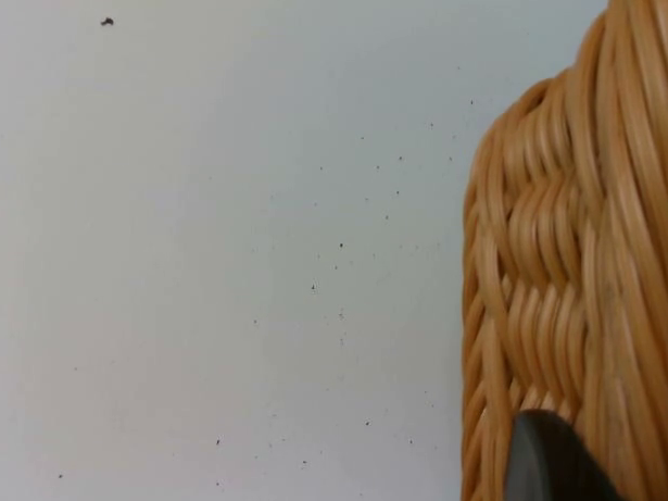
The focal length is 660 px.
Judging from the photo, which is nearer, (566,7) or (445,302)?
(445,302)

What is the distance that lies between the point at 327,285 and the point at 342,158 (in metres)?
0.05

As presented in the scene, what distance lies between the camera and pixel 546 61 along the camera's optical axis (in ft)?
1.14

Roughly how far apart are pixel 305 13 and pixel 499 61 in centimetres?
10.6

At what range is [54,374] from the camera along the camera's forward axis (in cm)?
22.0

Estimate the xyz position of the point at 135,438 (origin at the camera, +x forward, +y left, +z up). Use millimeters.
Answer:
(229, 68, -64)

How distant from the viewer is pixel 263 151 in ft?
0.86

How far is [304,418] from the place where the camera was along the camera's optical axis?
10.14 inches

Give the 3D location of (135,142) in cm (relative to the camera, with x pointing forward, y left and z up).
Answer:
(24.3, 7.1, 3.9)

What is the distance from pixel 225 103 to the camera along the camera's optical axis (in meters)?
0.26

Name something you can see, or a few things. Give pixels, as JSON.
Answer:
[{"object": "weave", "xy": [576, 263]}]

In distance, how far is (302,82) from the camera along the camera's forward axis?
27.8 centimetres

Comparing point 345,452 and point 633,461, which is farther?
point 345,452

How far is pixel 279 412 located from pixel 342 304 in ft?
0.16

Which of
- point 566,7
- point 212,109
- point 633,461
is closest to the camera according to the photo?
point 633,461

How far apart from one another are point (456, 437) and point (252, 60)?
0.18 metres

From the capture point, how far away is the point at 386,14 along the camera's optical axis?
12.02 inches

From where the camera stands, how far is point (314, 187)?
27.0 centimetres
